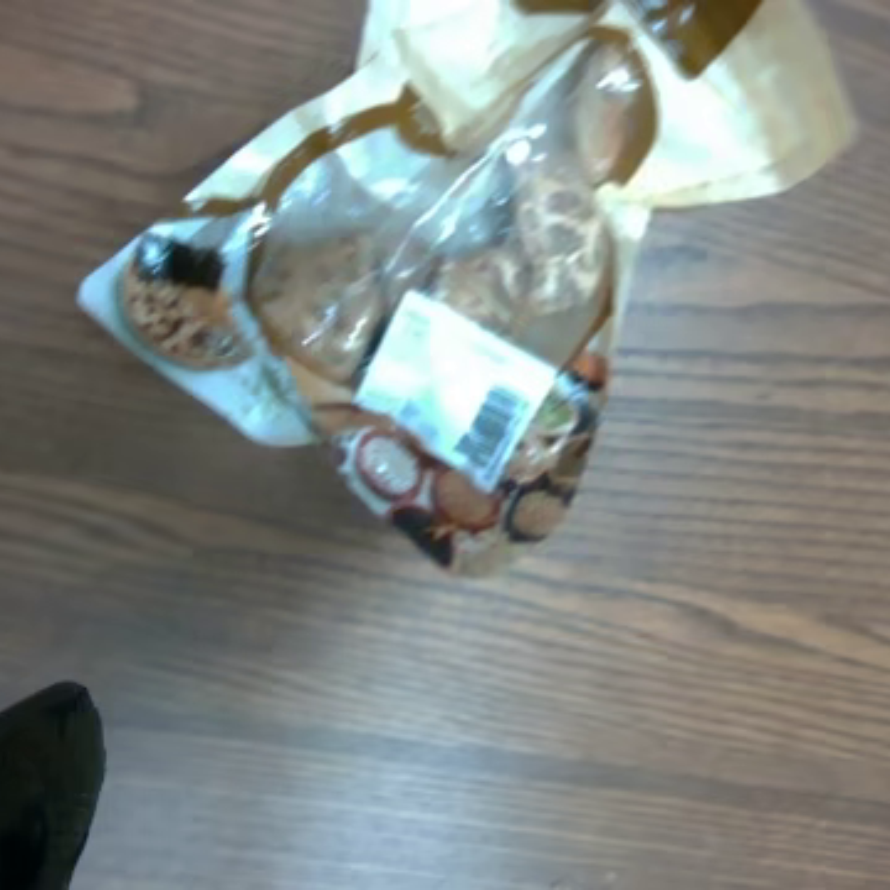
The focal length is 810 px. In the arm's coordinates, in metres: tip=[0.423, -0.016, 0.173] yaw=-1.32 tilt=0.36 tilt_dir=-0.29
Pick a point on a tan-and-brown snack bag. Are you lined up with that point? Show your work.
Tan-and-brown snack bag: pixel (374, 300)
Going straight down, the gripper lands at: (415, 495)
Offset right in the image ≈ -0.011 m
Offset up in the image ≈ 0.054 m
Image right, in the arm's axes = (cos(yaw), sin(yaw)) = (cos(-1.32), sin(-1.32)) = (0.248, -0.969)
Image up, in the arm's axes = (-sin(yaw), cos(yaw)) = (0.969, 0.248)
Move = offset right × image right + offset up × image up = -0.011 × (0.248, -0.969) + 0.054 × (0.969, 0.248) = (0.050, 0.024) m
New position = tip + move = (0.423, -0.016) + (0.050, 0.024) = (0.473, 0.008) m
Distance to move = √(0.050² + 0.024²) = 0.055 m
Lined up (within 0.02 m)? 0.055 ≥ 0.02, so no
